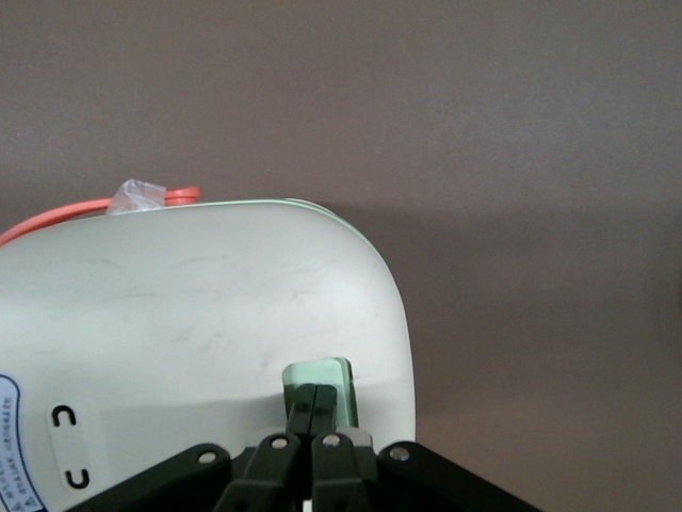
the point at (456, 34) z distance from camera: 30.7 cm.
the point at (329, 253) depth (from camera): 15.1 cm.
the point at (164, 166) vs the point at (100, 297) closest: The point at (100, 297).
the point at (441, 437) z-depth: 36.0 cm.
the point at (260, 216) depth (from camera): 15.3 cm.
